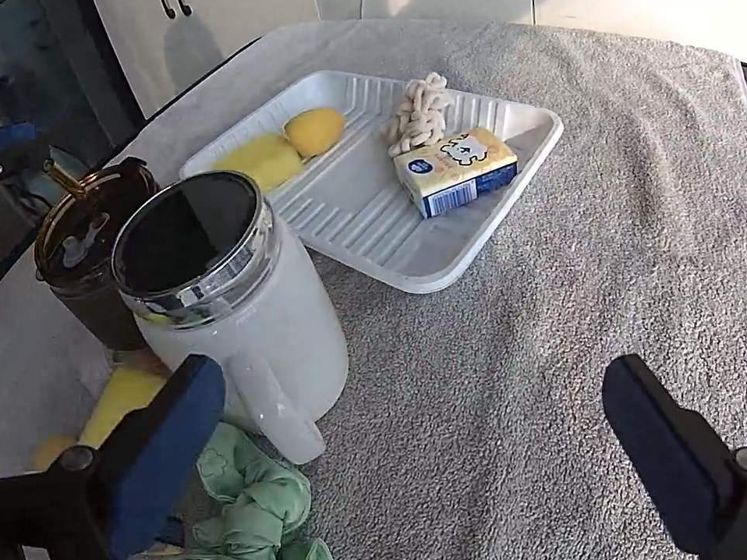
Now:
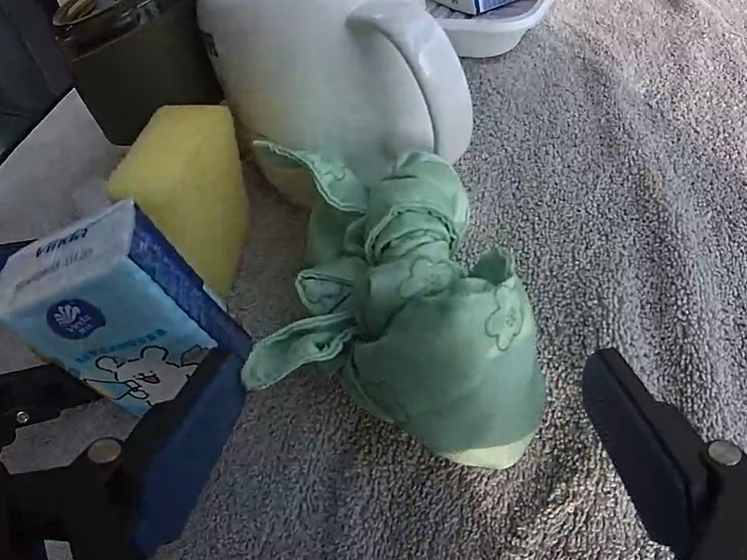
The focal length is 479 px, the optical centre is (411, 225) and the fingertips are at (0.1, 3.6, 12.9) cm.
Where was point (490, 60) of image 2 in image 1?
[415, 296]
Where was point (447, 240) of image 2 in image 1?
[268, 548]
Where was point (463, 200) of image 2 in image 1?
[296, 507]
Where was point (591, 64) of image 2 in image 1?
[509, 312]
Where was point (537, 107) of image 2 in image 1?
[436, 365]
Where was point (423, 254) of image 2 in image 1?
[247, 558]
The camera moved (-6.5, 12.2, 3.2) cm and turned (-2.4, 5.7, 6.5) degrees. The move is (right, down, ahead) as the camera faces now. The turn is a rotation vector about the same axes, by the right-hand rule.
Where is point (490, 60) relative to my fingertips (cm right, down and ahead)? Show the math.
Same point in image 1: (415, 296)
Lens distortion: small
With the camera's turn undone = (415, 296) rotated by (2.4, -5.7, -6.5) degrees = (374, 278)
Disparity in y = 278 - 60 = 218 px
Pixels from centre = 278 - 225 = 53 px
Depth = (focal length · move down - pixels from centre · move ahead) / disparity = (479 · 12.2 - 53 · 3.2) / 218 = (5843.8 - 169.6) / 218 = 5674.2 / 218 = 26.0 cm
Right of the camera ≈ 4.5 cm
Down from the camera ≈ -9.4 cm
From the fingertips = (right, down, depth) - fingertips = (4.5, -9.4, 26.0) - (0.1, 3.6, 12.9) = (4.4, -13.0, 13.1) cm
Between the fingers? no
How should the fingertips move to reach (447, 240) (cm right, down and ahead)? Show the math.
Same point in image 1: (268, 548)
Lens distortion: too large to triangulate
Depth by eye ≈ 11.8 cm
Right of the camera = (x - centre x) · depth / focal length = (447 - 411) · 11.8 / 479 = 0.9 cm
Down from the camera = (y - centre y) · depth / focal length = (240 - 225) · 11.8 / 479 = 0.4 cm
From the fingertips = (right, down, depth) - fingertips = (0.9, 0.4, 11.8) - (0.1, 3.6, 12.9) = (0.8, -3.2, -1.1) cm
Between the fingers? no
